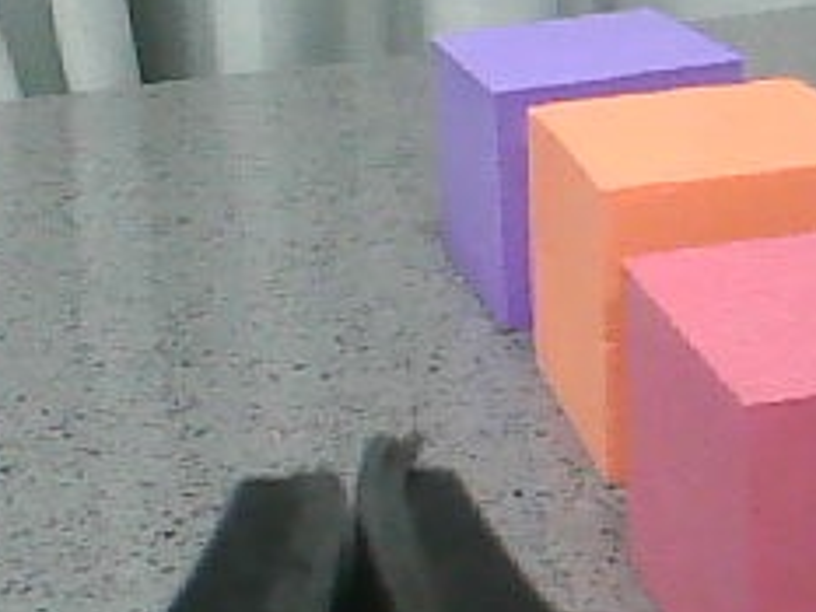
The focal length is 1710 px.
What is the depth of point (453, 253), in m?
0.449
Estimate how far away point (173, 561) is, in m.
0.316
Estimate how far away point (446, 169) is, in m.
0.443
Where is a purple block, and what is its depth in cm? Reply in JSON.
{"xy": [492, 71], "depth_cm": 40.3}
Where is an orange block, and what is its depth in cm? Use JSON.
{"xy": [702, 162], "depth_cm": 32.1}
